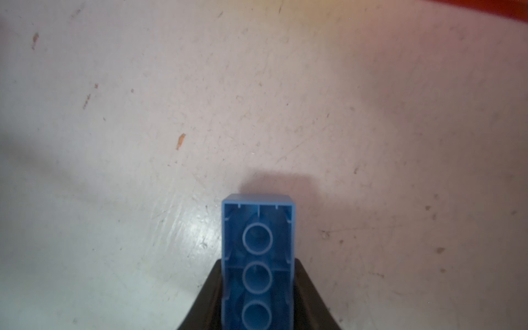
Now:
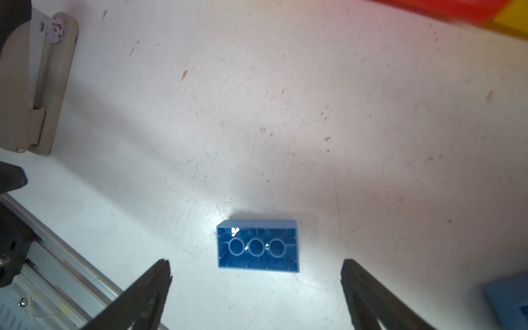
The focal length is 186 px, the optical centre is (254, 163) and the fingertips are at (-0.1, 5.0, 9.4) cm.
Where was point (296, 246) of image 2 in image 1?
out of view
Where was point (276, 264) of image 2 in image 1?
out of view
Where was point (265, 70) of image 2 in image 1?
[323, 134]
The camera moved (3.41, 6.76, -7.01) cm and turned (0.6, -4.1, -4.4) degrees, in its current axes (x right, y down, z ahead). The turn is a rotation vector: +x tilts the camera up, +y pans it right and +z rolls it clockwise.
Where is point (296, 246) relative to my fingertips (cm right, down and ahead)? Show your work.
Match in image 1: out of view, so can't triangulate
Depth by eye ≈ 13.6 cm
Right of the camera ≈ 3.1 cm
Down from the camera ≈ 5.7 cm
From the fingertips = (right, down, depth) − fingertips = (3.1, 5.7, 13.6) − (-0.1, 5.0, 9.4) = (3.2, 0.7, 4.2) cm
Between the fingers? no
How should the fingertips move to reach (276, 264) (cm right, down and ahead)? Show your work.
Match in image 1: out of view, so can't triangulate
Depth by eye ≈ 14.2 cm
Right of the camera ≈ 1.7 cm
Down from the camera ≈ 7.2 cm
From the fingertips = (right, down, depth) − fingertips = (1.7, 7.2, 14.2) − (-0.1, 5.0, 9.4) = (1.8, 2.2, 4.8) cm
Between the fingers? no
